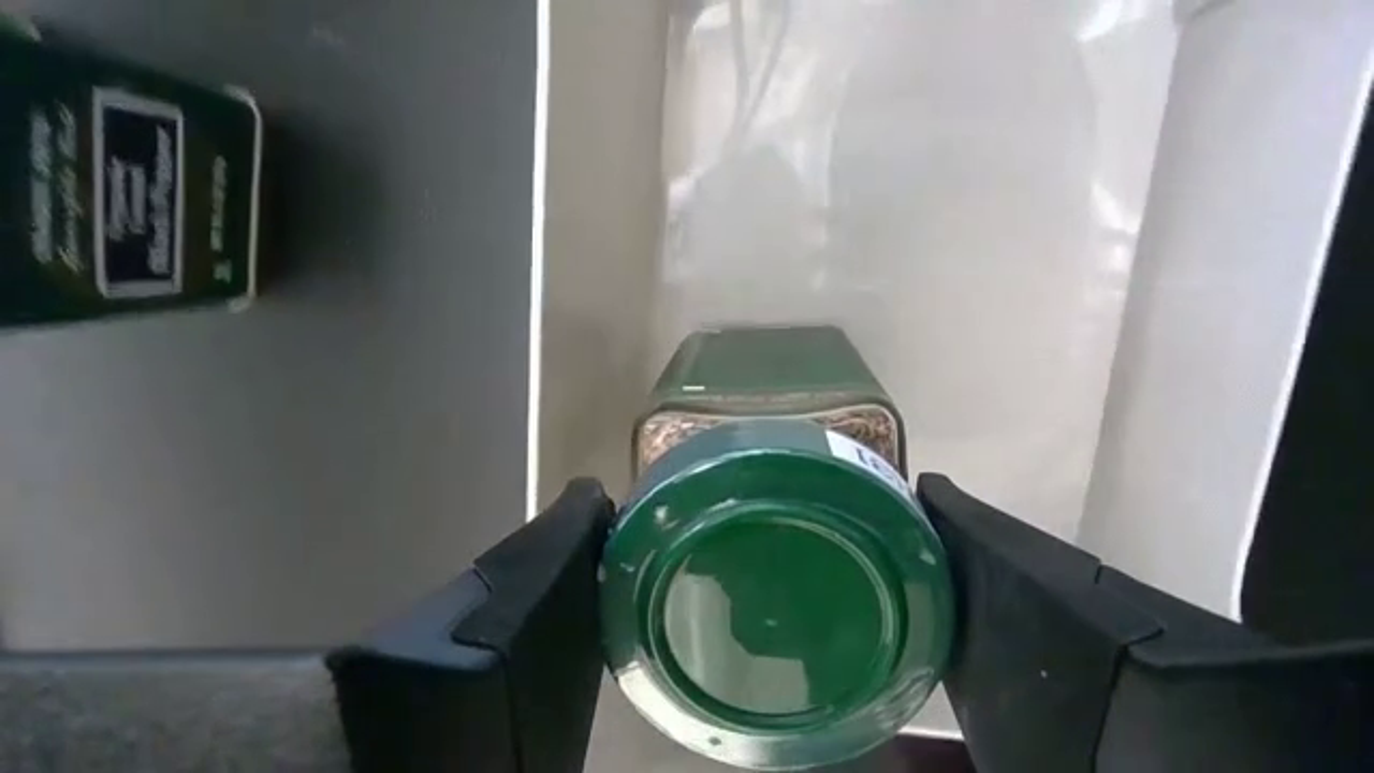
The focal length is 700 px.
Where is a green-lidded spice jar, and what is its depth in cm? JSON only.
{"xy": [132, 147], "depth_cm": 15.2}
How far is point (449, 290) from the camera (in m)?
0.20
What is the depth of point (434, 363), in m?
0.21
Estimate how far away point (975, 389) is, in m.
0.19
